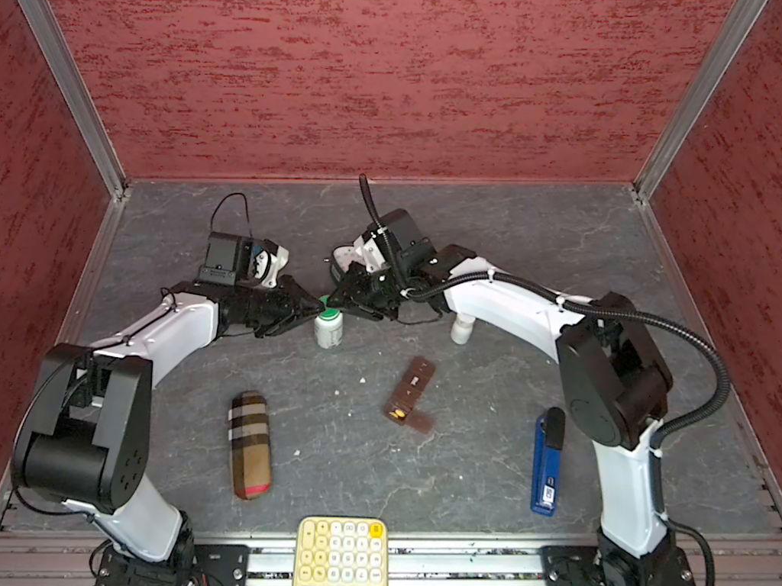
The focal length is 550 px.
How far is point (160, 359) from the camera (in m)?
0.551
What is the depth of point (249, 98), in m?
1.099
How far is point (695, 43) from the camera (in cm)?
100.6
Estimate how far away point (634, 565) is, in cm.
65.0
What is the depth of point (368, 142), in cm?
117.9
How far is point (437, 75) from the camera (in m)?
1.045
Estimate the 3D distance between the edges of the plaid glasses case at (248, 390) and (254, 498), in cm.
16.0
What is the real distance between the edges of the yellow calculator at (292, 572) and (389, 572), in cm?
12.9
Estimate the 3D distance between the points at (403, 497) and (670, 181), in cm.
86.8
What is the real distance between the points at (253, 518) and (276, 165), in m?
0.722
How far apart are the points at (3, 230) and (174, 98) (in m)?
0.398
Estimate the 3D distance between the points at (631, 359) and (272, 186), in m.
0.858
